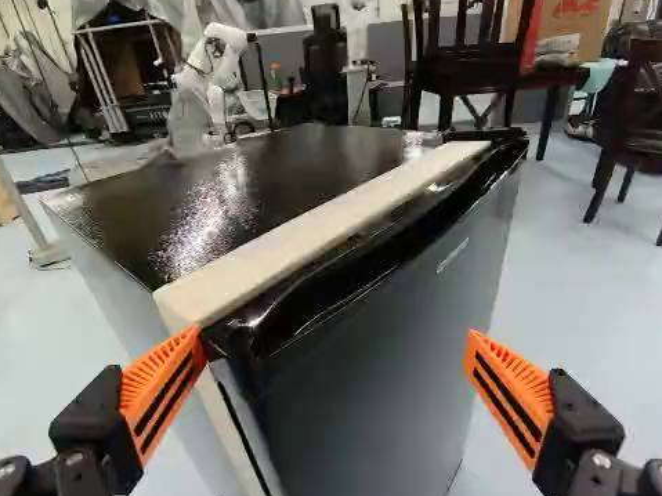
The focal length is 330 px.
What distance is the fridge @ (228, 201) from the camera at? -> Approx. 331 millimeters.
Which object has the greater depth, the spot at pixel (75, 351) or the spot at pixel (245, 169)? -> The spot at pixel (75, 351).
Work out which of the spot at pixel (308, 260) and the spot at pixel (178, 49) is closer to the camera. -> The spot at pixel (308, 260).
From where the camera sits, does the spot at pixel (13, 39) lie nearer than the spot at pixel (596, 470)? (yes/no) -> No.
Does the spot at pixel (434, 442) sit beyond the 400 millimeters mark from the camera? (yes/no) -> Yes.
